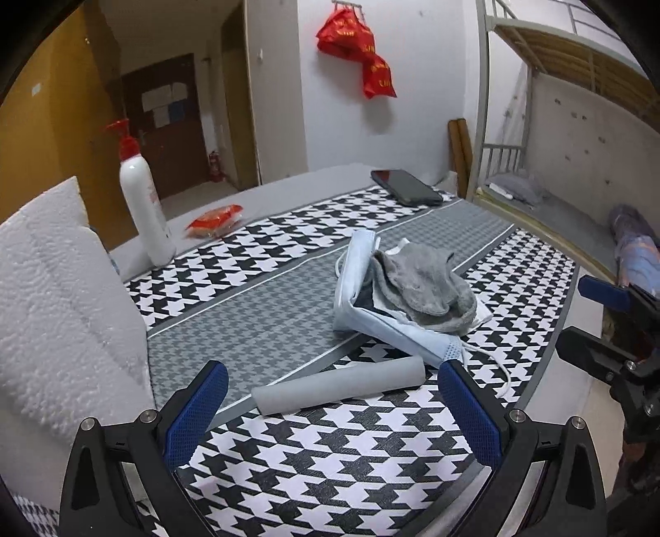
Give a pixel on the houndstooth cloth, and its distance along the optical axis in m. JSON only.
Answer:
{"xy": [330, 455], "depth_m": 0.126}

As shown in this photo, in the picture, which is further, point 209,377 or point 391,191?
point 391,191

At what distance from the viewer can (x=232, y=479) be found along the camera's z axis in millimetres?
111

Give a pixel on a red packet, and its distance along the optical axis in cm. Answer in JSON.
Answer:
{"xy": [215, 219], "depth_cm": 31.5}

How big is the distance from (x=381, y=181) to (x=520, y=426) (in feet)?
1.449

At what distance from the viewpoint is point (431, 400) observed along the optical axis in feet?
0.481

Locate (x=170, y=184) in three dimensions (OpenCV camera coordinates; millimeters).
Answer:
(-2294, -1467, 2874)

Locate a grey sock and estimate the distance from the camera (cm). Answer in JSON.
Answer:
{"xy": [421, 285], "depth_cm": 18.1}

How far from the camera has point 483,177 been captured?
4.283 feet

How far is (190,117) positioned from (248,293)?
3735 millimetres

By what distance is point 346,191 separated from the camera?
41.9cm

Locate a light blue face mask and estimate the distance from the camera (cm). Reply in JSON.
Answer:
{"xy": [349, 281], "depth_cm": 17.1}

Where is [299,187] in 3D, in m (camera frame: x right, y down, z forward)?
(-0.060, -0.186, 0.445)

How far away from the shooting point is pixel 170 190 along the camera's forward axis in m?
2.912

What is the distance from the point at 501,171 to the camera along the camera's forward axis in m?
1.342

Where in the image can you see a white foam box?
(62, 310)

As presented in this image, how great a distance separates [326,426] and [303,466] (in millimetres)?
30

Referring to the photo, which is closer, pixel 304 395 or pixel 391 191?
pixel 304 395

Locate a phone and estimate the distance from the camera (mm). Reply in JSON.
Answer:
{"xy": [406, 192], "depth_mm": 380}

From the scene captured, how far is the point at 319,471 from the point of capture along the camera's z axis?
11.8 centimetres

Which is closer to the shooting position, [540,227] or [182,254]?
[182,254]

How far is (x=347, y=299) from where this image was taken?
159mm

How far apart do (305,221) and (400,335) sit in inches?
9.15
